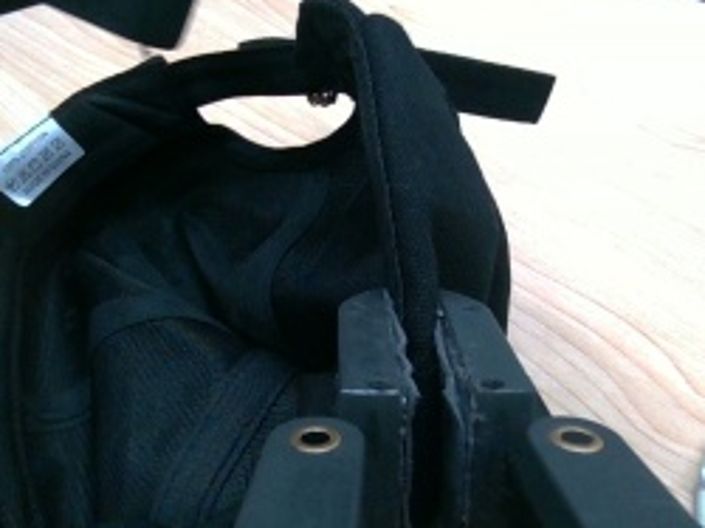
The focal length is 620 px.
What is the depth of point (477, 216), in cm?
12.6
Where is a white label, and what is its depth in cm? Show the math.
Position in the image: (29, 162)
Endpoints: (0, 190), (65, 132)
Apparent size = sqrt((65 - 0)^2 + (190 - 132)^2) = 87 px
True size: about 2.8 cm
Depth = focal length * true size / apparent size = 620 * 2.8 / 87 = 20.0 cm
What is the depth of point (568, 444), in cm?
6.7
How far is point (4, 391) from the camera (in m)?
0.165
